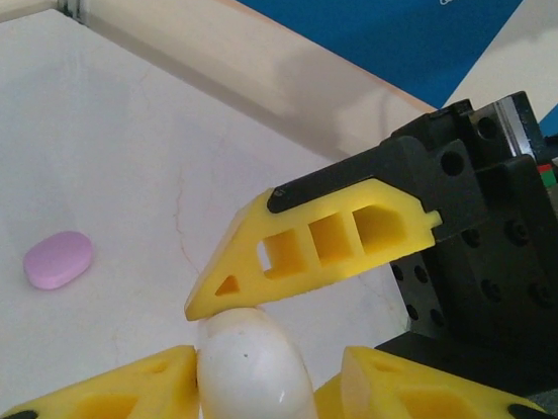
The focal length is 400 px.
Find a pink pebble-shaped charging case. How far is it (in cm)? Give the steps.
Location: (61, 257)
Edges: (48, 238), (69, 281)
Span in the image = sqrt((69 - 48)^2 + (281 - 238)^2) = 48 px
Physical span: about 4.4 cm
Depth = focal length * physical span / span in the image = 400 * 4.4 / 48 = 36.7 cm
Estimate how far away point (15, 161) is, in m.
0.436
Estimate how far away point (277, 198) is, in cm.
9.3
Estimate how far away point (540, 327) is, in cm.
9.7
